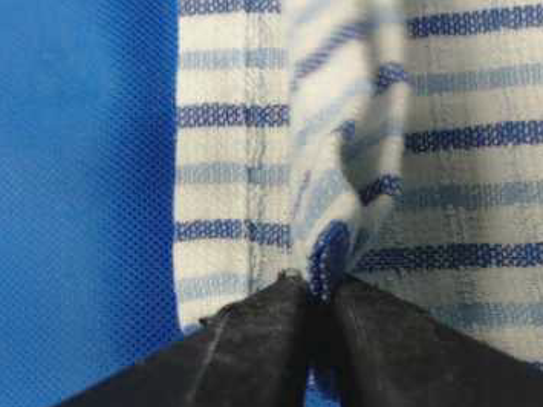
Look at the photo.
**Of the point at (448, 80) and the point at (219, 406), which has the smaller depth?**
the point at (219, 406)

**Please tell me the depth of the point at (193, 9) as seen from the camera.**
0.226 meters

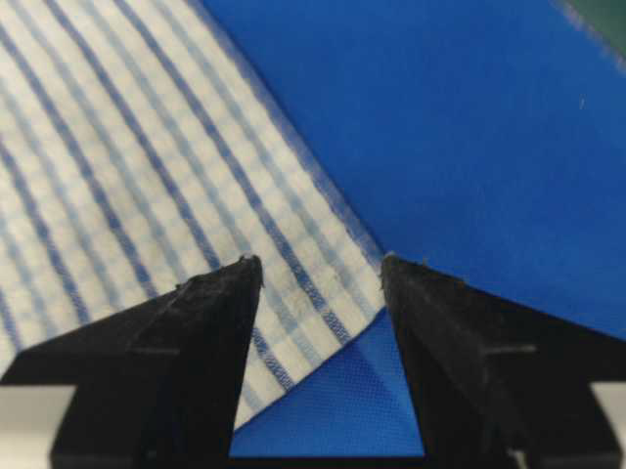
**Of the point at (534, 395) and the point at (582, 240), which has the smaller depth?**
the point at (534, 395)

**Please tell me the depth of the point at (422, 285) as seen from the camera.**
0.123 meters

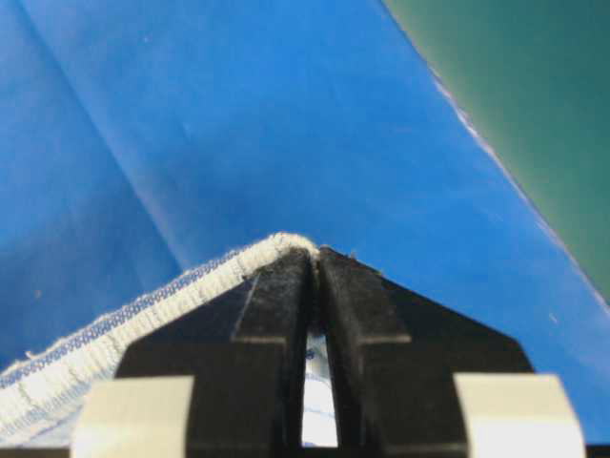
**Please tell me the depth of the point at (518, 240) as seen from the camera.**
0.323 meters

